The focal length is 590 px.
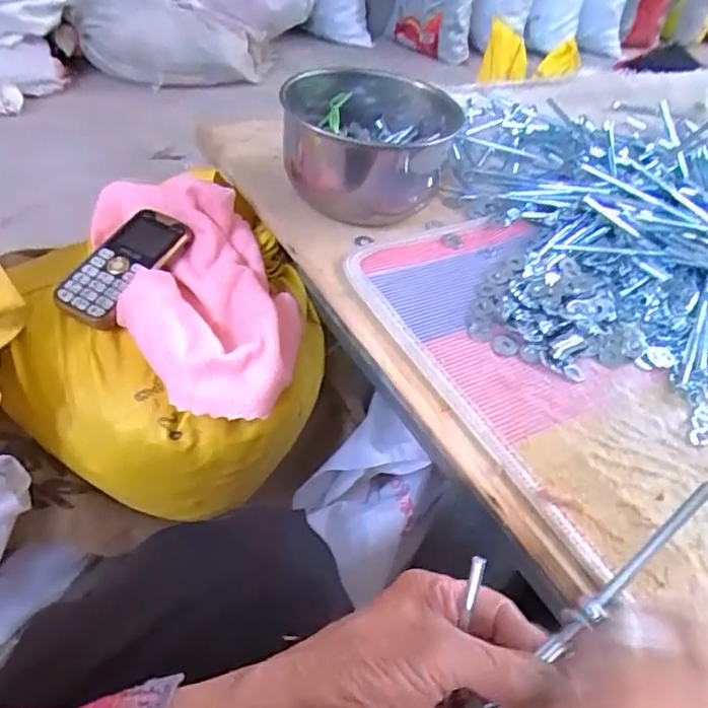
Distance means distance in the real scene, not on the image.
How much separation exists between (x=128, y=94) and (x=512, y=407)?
1539 millimetres

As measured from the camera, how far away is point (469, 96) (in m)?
0.870

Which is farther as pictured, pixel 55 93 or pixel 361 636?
pixel 55 93

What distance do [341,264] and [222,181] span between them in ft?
0.530

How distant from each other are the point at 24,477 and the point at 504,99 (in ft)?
2.617

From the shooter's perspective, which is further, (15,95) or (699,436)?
(15,95)

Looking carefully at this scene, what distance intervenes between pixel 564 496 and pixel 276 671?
0.200 meters

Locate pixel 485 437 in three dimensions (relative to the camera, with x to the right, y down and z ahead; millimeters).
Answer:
(87, 55, 389)

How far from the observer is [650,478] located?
39.0 cm

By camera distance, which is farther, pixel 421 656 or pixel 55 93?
pixel 55 93

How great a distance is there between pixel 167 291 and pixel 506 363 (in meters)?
0.284

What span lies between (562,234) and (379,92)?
0.237 m

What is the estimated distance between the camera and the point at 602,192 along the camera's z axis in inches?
23.48

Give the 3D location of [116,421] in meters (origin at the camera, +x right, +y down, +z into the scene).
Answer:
(-0.191, 0.054, 0.474)

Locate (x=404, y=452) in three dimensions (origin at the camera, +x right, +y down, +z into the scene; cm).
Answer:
(4.8, 9.5, 56.8)

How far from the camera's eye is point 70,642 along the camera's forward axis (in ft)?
1.031

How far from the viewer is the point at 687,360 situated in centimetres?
47.1

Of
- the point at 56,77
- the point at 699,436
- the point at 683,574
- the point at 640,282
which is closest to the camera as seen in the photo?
the point at 683,574

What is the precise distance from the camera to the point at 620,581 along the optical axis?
270 mm

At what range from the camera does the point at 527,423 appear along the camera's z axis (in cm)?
40.5

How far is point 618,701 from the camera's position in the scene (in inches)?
8.55

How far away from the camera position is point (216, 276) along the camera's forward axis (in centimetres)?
55.2

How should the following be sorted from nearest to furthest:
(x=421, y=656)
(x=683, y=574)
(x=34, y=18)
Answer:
(x=421, y=656) < (x=683, y=574) < (x=34, y=18)
